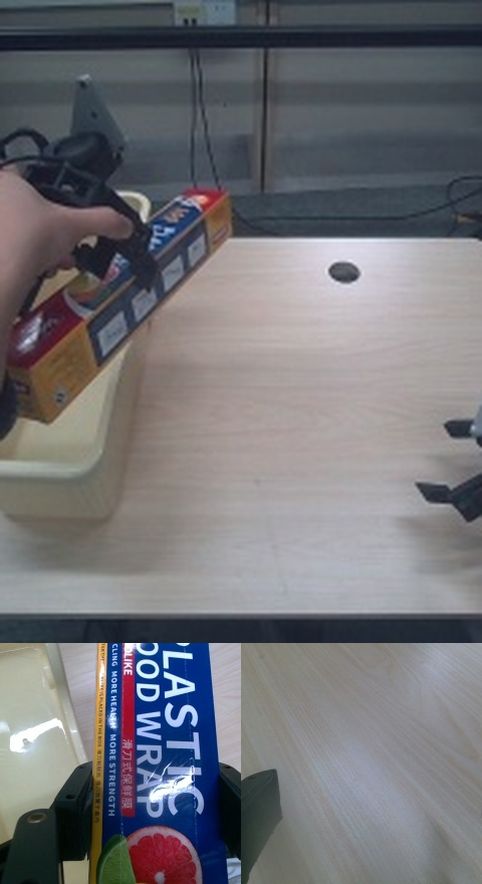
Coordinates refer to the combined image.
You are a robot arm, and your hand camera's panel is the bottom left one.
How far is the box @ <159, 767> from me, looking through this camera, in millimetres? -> 88
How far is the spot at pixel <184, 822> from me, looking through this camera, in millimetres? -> 83
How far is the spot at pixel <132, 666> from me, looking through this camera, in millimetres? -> 99
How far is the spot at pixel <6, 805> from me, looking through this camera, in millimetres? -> 349
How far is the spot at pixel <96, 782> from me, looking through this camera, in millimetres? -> 87
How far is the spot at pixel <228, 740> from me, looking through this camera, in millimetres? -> 417
